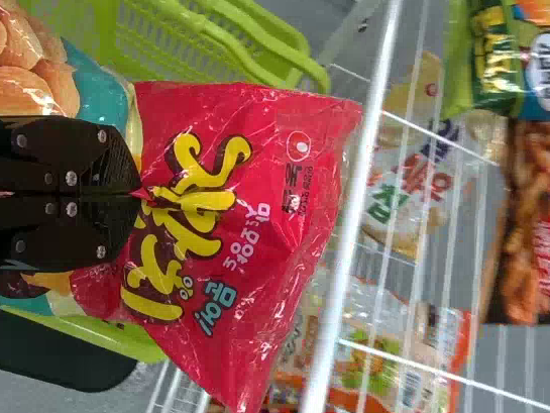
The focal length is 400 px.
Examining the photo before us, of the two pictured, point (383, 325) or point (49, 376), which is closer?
point (383, 325)

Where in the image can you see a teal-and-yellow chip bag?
[22,73]

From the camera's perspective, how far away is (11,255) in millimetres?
109

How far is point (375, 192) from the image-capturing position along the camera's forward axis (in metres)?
0.504

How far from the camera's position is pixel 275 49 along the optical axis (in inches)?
8.79

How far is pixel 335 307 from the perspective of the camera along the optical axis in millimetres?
229

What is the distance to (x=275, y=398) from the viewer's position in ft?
1.382

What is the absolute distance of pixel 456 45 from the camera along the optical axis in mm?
304

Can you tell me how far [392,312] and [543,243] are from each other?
0.220 m

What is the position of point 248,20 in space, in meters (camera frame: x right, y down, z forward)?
(-0.014, -0.102, 0.213)

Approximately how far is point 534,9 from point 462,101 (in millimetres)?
79

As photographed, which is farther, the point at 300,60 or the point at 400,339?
the point at 400,339

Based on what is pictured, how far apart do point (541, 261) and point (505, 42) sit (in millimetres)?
153

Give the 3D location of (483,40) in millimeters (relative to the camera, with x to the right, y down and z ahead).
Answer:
(151, -120, 282)

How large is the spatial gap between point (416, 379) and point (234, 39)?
0.365 m

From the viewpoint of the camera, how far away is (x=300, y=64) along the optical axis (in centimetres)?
23.4

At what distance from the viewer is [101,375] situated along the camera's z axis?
71.5 cm

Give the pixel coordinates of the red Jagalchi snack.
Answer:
[250, 189]

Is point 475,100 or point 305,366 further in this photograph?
point 305,366
